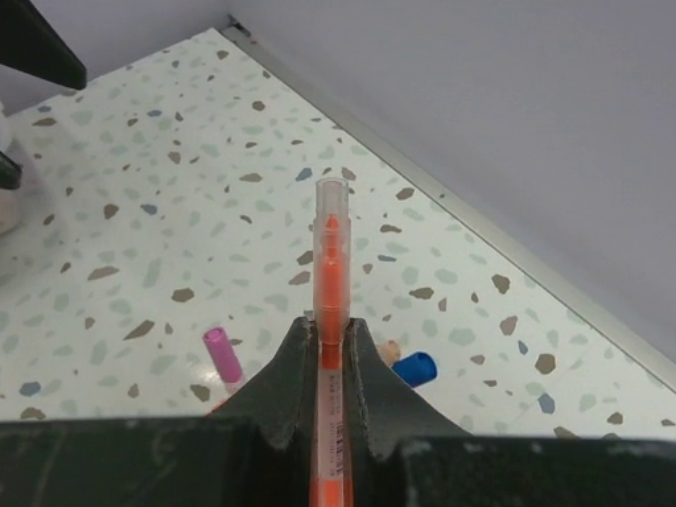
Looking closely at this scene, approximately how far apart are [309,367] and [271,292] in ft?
1.12

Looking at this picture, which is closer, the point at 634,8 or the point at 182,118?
the point at 634,8

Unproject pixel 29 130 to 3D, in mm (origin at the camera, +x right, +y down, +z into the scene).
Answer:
(-343, -137, 575)

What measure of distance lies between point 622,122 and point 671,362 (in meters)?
0.20

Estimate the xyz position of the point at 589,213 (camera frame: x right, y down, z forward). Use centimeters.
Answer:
(20.3, -3.2, 42.0)

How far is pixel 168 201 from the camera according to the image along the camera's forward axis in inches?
19.98

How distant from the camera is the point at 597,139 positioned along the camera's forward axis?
0.38 metres

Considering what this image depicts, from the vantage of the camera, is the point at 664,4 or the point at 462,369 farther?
the point at 462,369

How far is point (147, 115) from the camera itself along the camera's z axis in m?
0.58

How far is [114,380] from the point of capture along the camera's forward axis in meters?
0.40

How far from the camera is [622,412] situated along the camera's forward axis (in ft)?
1.23

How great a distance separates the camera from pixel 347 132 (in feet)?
1.86

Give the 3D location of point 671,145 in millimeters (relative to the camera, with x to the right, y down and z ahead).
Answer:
(216, -70, 336)

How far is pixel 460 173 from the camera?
1.706 ft

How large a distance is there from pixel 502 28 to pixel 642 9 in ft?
0.34

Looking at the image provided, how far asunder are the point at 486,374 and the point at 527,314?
6.7cm

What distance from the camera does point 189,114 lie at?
1.921 feet

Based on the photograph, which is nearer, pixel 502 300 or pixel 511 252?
pixel 502 300

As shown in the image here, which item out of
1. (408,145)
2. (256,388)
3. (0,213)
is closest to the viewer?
(256,388)

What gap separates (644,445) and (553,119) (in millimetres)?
411

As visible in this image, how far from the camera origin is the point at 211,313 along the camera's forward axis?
0.43 meters

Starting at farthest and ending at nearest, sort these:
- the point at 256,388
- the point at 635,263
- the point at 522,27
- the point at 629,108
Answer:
the point at 635,263, the point at 522,27, the point at 629,108, the point at 256,388

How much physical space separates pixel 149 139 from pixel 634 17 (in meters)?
0.46
